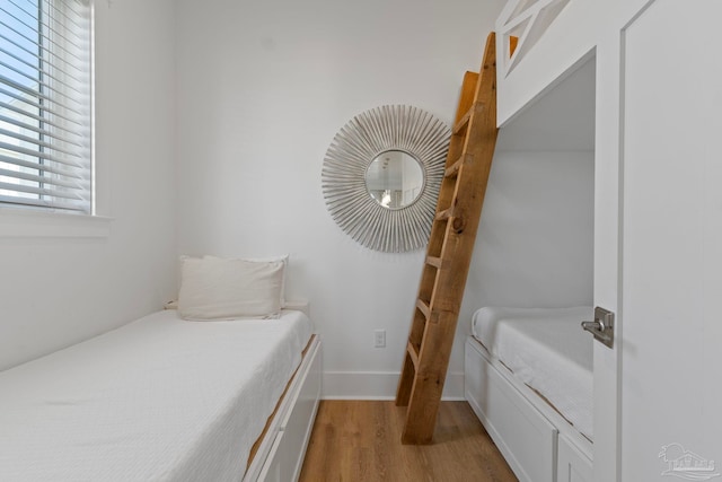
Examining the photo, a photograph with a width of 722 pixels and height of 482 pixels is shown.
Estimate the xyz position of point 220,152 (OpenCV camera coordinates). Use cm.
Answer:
(-92, -58, 253)

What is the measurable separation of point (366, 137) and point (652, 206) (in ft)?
6.11

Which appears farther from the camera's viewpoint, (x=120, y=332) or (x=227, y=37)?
(x=227, y=37)

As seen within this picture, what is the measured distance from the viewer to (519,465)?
161 cm

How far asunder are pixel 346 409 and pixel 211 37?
2513 millimetres

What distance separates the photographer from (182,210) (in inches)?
99.8

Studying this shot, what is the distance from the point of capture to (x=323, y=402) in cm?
245

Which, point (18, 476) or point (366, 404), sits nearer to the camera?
point (18, 476)

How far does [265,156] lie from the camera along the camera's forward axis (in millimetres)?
2512

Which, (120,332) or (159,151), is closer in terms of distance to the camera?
(120,332)

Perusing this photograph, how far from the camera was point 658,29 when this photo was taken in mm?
763

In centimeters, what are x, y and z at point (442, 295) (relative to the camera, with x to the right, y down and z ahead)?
(40, 27, 188)

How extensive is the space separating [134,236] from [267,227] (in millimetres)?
757

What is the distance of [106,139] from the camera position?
1.85 meters

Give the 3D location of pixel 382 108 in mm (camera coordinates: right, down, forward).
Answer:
(140, -839, 2439)

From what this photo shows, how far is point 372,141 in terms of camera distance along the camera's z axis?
8.04ft

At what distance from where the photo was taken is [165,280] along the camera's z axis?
2.40 m

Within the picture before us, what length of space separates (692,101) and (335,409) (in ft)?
7.28

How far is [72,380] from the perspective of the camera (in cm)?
117

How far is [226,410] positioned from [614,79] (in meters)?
1.25

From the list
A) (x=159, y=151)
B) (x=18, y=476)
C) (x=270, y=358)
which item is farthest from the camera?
(x=159, y=151)

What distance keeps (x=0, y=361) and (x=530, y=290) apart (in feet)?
8.58

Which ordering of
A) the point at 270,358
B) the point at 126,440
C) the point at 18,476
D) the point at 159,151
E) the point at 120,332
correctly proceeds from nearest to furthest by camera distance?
the point at 18,476 < the point at 126,440 < the point at 270,358 < the point at 120,332 < the point at 159,151
